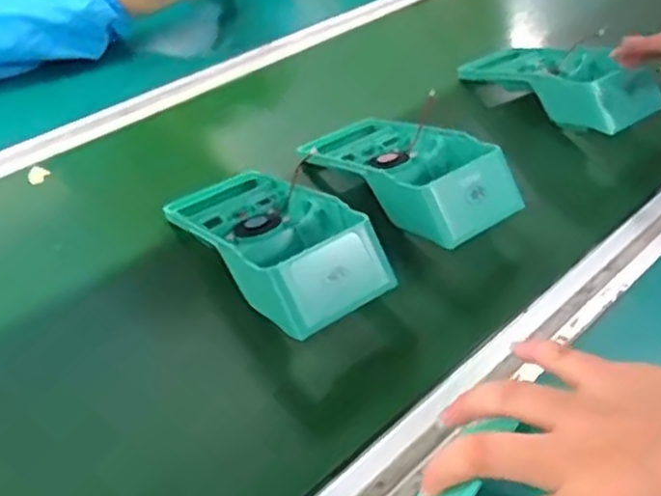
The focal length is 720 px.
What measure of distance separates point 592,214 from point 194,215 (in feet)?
0.975

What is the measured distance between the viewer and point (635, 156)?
581mm

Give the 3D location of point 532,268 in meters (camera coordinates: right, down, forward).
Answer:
(0.141, 0.015, 0.497)

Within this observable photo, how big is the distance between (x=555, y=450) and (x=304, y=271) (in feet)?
0.642

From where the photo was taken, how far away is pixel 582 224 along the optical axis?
1.727 feet

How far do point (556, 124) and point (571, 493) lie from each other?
0.412 metres

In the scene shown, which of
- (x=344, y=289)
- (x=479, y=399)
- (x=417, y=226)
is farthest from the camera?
(x=417, y=226)

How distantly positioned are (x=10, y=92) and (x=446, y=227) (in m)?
0.515

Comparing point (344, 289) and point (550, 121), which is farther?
point (550, 121)

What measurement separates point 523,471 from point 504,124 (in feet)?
1.342

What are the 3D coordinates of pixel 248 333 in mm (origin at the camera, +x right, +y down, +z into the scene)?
(-50, 52, 458)

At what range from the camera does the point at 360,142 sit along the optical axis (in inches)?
23.75

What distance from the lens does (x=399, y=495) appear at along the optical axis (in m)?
0.360

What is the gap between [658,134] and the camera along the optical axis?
590 mm

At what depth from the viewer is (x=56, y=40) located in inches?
29.20

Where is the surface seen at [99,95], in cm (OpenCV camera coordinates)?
(-24.7, -16.5, 79.3)

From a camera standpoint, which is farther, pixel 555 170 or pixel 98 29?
pixel 98 29

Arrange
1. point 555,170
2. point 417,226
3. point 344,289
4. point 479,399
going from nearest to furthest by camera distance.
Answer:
1. point 479,399
2. point 344,289
3. point 417,226
4. point 555,170

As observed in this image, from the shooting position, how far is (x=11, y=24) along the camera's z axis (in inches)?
28.55

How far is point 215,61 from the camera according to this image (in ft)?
2.633

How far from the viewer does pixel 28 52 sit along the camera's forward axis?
2.430ft

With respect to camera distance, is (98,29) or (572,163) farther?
(98,29)

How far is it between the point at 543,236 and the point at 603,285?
0.229ft
